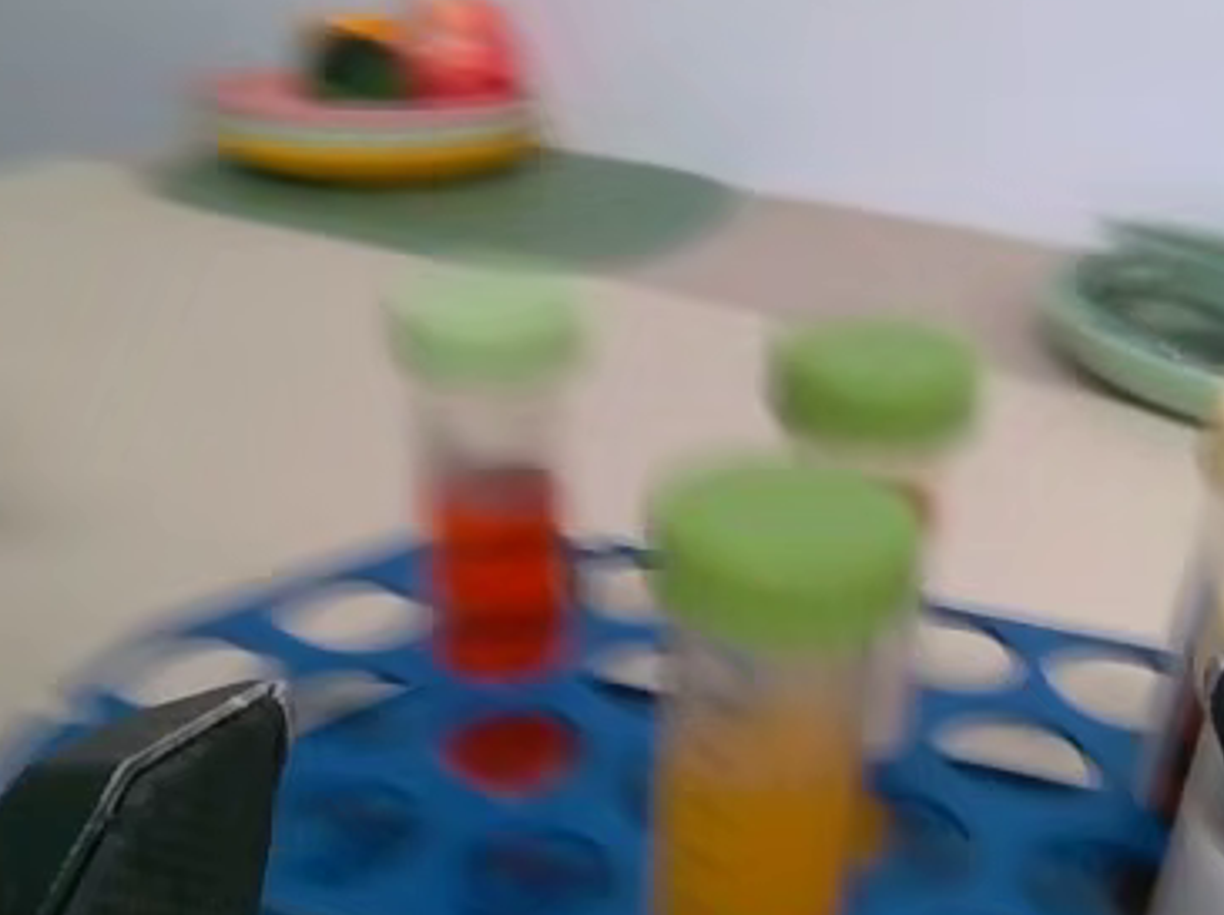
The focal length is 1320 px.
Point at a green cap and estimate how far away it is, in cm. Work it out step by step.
Pixel: (776, 554)
Edges: (658, 554), (917, 554)
Size in pixels = 917 - 658 = 259 px
True size ~ 3.1 cm
Depth = focal length * true size / size in pixels = 1320 * 3.1 / 259 = 15.8 cm
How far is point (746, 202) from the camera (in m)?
0.734
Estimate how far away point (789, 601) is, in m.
0.151
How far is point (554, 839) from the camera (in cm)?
21.4
